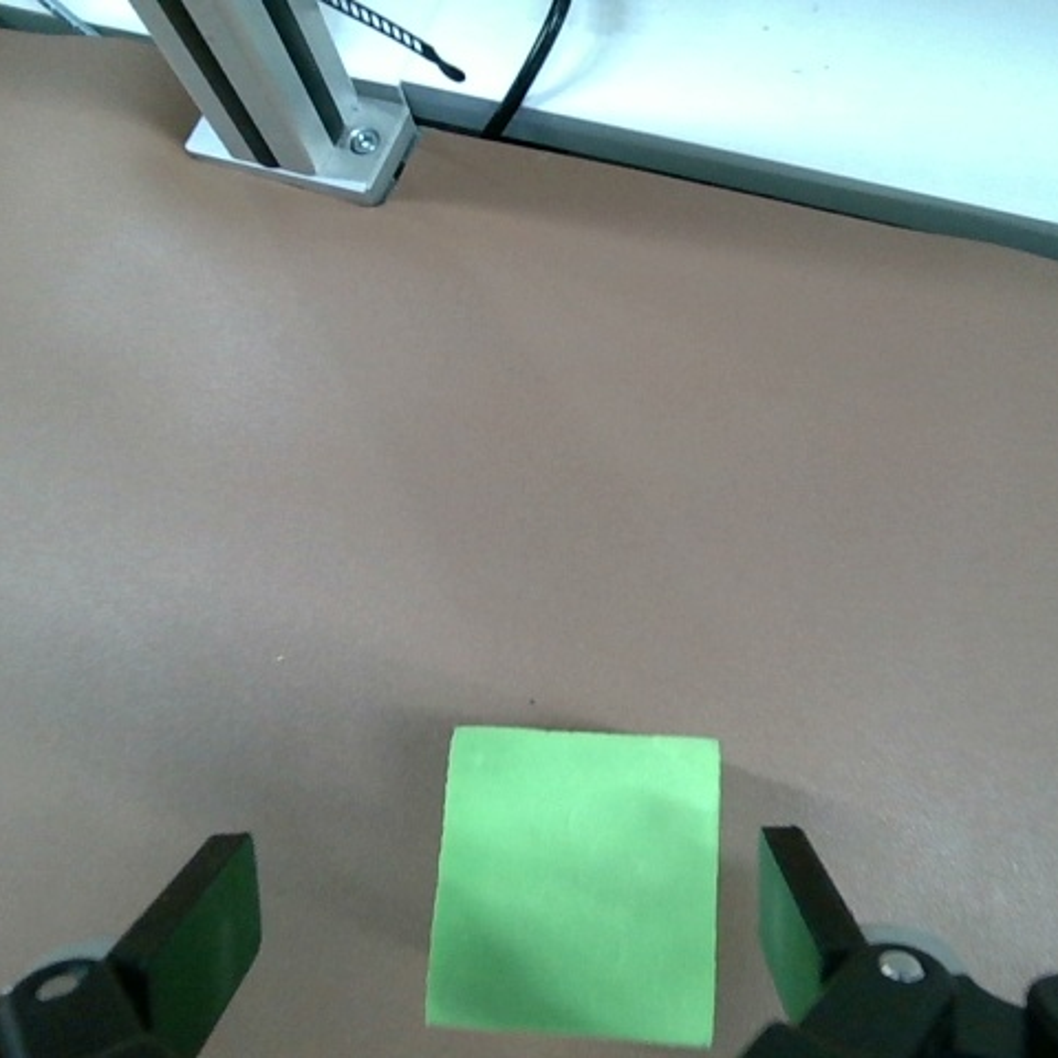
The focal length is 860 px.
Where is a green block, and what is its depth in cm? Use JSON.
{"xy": [576, 911], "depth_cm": 16.9}
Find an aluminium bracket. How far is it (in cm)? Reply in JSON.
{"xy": [289, 111], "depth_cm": 28.6}
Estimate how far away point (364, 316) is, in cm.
29.9
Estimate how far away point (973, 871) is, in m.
0.225
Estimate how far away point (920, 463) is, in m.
0.261
